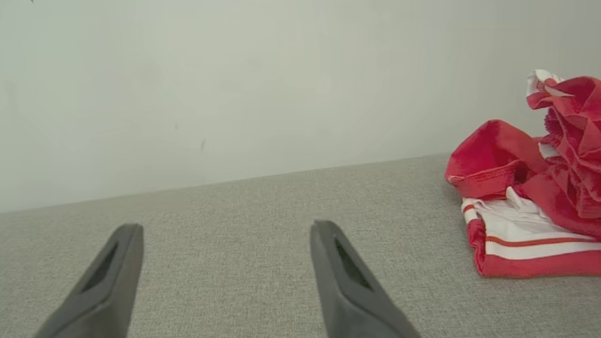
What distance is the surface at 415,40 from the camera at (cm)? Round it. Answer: 60 centimetres
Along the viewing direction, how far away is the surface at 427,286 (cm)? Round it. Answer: 28 centimetres
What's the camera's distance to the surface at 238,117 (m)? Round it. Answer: 0.63 metres
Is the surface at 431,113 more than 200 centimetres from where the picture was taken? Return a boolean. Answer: False
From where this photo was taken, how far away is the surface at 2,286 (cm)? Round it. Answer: 31 centimetres
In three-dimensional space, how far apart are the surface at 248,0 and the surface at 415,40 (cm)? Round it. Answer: 23 centimetres
